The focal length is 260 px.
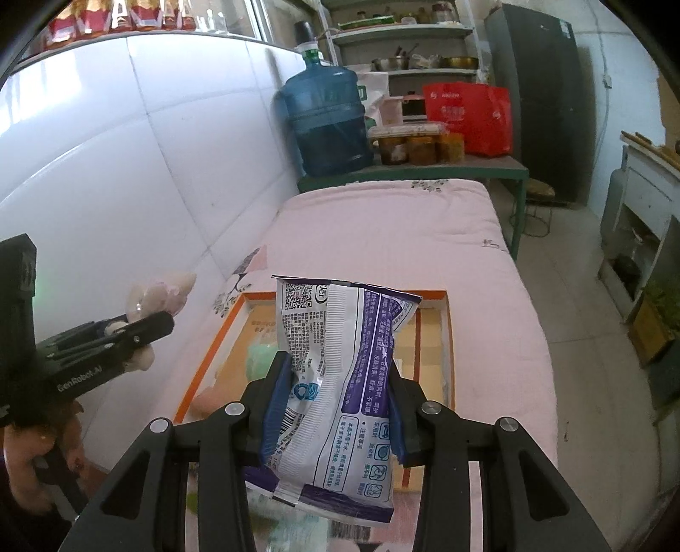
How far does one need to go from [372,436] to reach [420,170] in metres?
0.817

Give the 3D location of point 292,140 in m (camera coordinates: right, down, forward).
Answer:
(-0.154, -0.532, 0.815)

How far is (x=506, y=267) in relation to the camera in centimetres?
35.4

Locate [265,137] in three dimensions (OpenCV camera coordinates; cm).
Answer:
(-20.5, -44.8, 65.4)

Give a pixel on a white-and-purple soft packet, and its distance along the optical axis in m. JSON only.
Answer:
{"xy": [340, 382], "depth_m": 0.097}

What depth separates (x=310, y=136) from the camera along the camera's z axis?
795 mm

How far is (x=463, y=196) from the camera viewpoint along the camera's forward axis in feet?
1.706

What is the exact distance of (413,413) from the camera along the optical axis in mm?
76

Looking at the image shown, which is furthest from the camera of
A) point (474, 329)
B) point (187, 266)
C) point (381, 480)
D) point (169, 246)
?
point (187, 266)

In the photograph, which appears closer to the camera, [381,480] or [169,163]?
[381,480]

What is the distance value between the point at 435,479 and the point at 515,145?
6.293 feet

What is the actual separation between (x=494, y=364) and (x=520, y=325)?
74mm

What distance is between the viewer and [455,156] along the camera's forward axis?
707 millimetres

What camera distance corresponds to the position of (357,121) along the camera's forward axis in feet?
2.454

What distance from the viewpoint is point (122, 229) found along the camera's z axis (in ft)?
0.934

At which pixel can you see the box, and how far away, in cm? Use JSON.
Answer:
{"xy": [449, 340], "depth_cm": 26.4}

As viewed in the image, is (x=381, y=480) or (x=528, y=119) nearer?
(x=381, y=480)

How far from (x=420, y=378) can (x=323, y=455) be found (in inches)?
7.89

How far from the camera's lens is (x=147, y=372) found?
12.54 inches
